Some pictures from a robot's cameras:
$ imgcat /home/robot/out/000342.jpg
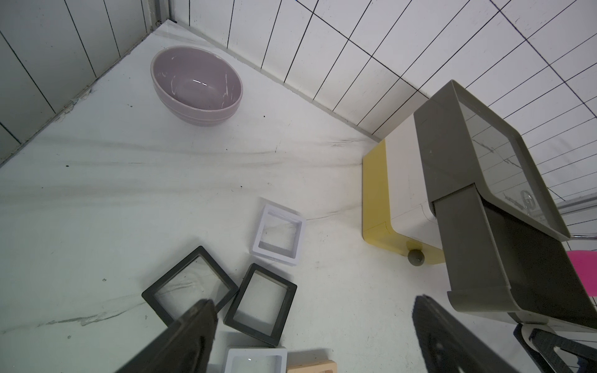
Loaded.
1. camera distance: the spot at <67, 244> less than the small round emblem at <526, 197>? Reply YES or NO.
YES
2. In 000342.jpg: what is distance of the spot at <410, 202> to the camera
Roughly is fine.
Approx. 32 cm
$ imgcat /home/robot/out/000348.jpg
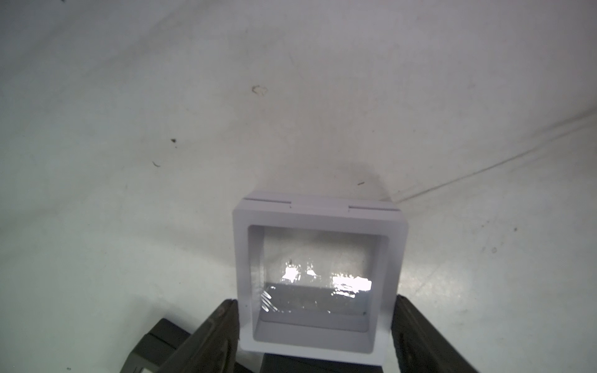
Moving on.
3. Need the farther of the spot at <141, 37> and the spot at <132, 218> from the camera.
The spot at <132, 218>
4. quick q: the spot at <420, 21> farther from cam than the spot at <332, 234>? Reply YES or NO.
NO
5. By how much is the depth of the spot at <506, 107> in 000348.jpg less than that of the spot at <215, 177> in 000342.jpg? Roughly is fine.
23 cm
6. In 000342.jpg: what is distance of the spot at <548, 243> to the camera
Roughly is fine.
Approx. 30 cm
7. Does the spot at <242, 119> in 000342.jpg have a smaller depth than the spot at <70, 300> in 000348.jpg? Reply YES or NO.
NO
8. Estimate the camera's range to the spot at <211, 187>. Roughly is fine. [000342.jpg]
Approx. 30 cm
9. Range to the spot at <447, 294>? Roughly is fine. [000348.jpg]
Approx. 10 cm
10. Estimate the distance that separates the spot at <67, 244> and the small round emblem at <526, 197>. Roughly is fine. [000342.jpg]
Approx. 56 cm
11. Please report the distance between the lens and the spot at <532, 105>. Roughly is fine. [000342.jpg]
Approx. 45 cm
